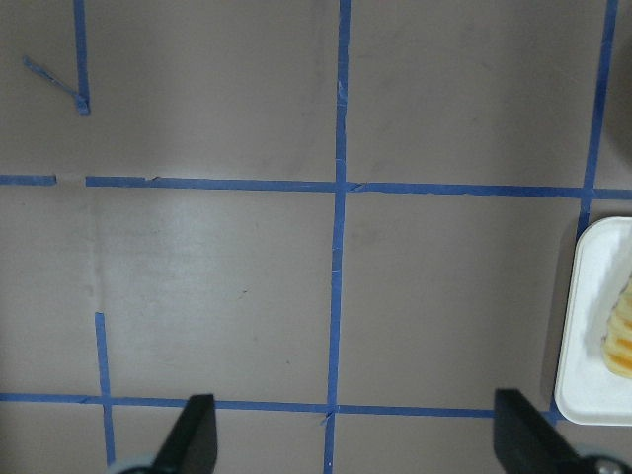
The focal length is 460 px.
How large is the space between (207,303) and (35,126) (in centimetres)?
23.6

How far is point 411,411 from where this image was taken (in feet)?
1.61

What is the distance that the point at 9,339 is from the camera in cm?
47.8

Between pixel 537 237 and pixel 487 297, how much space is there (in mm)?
76

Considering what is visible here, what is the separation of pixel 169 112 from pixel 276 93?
0.10 m

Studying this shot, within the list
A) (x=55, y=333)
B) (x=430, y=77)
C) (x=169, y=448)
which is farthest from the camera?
(x=55, y=333)

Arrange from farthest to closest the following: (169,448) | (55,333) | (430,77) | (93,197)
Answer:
(55,333) → (93,197) → (430,77) → (169,448)

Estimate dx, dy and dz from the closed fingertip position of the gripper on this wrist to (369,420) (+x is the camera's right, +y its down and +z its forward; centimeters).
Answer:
(4.4, 13.8, 33.2)

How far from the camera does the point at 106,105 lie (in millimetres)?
429

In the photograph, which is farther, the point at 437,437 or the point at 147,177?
the point at 437,437

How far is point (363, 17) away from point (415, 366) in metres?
0.34

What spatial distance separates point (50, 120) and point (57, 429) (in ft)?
1.08

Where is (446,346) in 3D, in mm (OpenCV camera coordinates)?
(133, 111, 472)

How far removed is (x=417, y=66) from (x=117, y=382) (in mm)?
440

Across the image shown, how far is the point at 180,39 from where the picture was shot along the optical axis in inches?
16.35

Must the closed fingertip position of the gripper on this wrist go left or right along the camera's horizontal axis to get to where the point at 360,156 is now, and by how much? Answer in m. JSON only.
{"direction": "right", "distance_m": 0.029}

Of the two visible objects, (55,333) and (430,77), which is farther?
(55,333)

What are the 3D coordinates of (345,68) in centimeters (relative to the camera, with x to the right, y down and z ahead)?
(2.5, -15.5, 41.7)

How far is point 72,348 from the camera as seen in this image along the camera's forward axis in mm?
479

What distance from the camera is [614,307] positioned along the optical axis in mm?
453

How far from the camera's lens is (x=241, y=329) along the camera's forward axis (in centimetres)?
47.3

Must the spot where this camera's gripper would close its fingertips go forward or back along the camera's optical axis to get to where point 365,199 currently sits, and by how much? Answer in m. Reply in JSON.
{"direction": "forward", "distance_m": 0.281}

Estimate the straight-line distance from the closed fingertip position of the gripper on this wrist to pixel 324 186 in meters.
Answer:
0.30

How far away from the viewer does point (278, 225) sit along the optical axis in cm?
44.9

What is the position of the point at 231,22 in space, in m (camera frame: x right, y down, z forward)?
(-0.077, -0.194, 0.411)

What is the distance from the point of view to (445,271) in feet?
1.49
